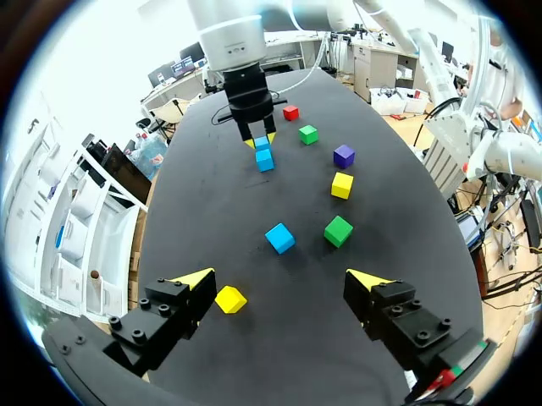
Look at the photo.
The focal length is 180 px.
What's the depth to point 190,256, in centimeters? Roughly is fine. 30 cm.
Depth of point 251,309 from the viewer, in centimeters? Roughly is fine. 24 cm.
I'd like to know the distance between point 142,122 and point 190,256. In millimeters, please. 2323 mm.
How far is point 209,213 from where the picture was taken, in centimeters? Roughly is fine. 34 cm.
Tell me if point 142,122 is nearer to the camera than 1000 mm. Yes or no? No.
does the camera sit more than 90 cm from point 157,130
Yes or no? Yes.
